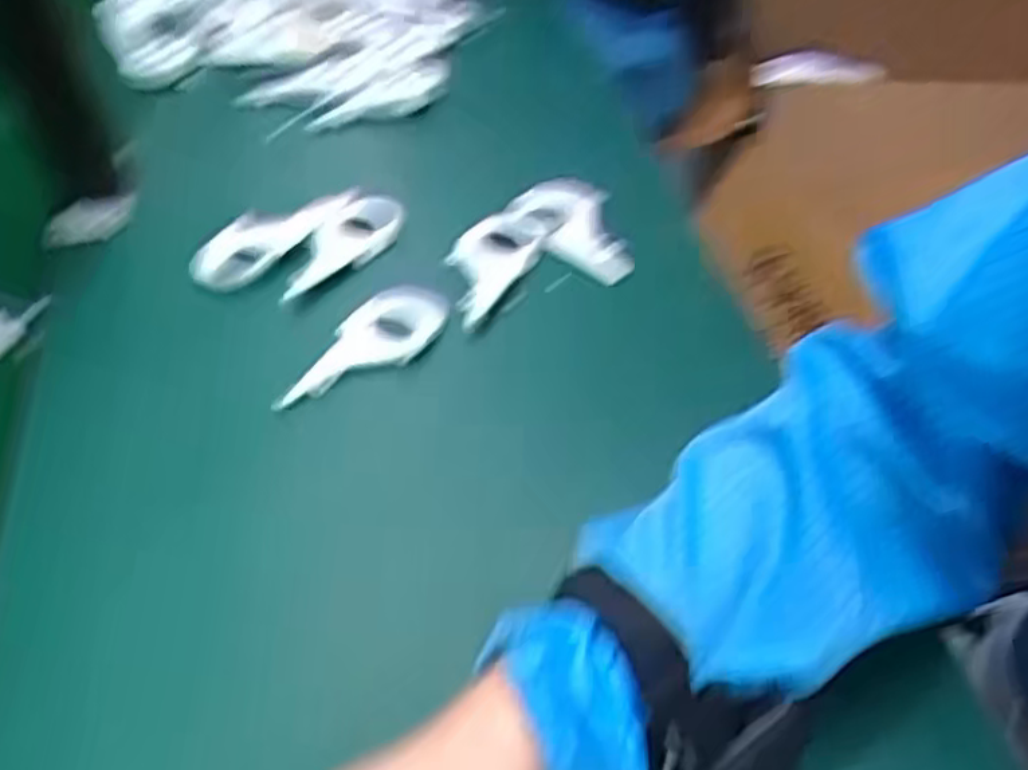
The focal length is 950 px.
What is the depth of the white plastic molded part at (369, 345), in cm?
49.2
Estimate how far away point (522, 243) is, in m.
0.541
